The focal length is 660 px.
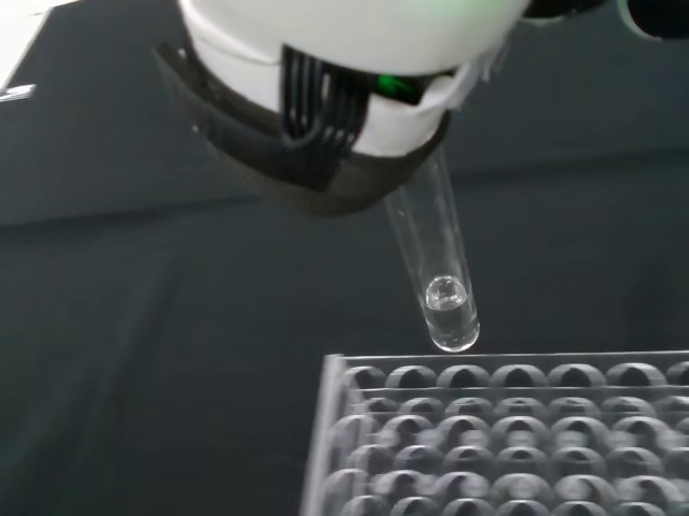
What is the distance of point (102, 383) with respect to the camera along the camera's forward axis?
1.424 feet

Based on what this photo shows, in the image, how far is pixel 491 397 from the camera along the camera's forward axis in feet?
1.15

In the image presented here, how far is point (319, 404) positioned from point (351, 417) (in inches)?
2.34

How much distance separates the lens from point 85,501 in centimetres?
38.6

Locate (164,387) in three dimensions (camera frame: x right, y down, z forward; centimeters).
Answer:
(-11.7, 8.2, 42.1)

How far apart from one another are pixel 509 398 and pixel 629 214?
0.15 m

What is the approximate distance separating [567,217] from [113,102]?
43.2cm

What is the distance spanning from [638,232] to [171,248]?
0.32 metres

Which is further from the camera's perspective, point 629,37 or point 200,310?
point 629,37

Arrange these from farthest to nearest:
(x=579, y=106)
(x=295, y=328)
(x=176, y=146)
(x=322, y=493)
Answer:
(x=176, y=146)
(x=579, y=106)
(x=295, y=328)
(x=322, y=493)

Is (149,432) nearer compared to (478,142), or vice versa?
(149,432)

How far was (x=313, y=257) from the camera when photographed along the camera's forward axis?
455 mm

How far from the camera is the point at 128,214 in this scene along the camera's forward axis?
0.53m

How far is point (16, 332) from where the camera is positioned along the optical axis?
479mm

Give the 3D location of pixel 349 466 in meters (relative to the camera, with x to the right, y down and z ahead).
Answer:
(0.001, 0.101, 0.321)

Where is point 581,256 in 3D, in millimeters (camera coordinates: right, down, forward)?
(143, -2, 405)

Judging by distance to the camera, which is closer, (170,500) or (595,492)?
(595,492)

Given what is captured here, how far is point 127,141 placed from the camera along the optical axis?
58.5 centimetres

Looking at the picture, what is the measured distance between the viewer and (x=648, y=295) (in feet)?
1.24

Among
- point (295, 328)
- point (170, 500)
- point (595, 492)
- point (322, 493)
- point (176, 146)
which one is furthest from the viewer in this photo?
point (176, 146)

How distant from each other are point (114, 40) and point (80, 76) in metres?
0.06

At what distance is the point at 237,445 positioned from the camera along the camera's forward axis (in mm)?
385
